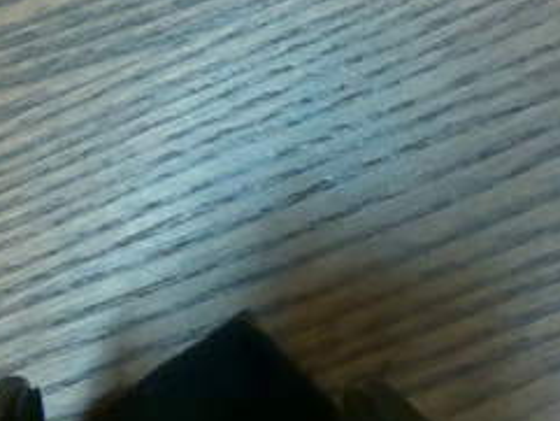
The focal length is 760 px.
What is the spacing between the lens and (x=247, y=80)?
0.133 meters

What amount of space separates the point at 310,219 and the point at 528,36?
4.8 centimetres

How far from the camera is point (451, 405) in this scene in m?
0.128

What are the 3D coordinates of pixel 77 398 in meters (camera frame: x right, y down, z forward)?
(-0.035, 0.033, 0.131)

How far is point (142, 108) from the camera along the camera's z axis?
134mm

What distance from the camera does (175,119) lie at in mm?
133

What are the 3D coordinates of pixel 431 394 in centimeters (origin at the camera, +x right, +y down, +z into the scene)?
(2.4, 2.9, 12.8)

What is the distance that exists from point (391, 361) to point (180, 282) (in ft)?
0.123

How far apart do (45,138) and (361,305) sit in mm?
63

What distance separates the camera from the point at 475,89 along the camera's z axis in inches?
5.16

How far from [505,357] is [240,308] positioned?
0.043 meters

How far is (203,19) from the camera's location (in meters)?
0.134

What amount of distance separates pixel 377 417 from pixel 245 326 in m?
0.048

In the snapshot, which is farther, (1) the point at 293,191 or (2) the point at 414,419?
(1) the point at 293,191

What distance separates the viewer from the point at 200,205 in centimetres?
13.2

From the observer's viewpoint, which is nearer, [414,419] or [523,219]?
[414,419]

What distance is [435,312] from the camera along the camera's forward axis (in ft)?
0.423

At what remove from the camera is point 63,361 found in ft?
0.432

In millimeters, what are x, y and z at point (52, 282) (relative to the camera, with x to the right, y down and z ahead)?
(-41, 13, 133)

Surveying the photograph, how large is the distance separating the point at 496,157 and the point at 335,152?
0.026 m

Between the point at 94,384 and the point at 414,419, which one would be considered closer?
the point at 414,419
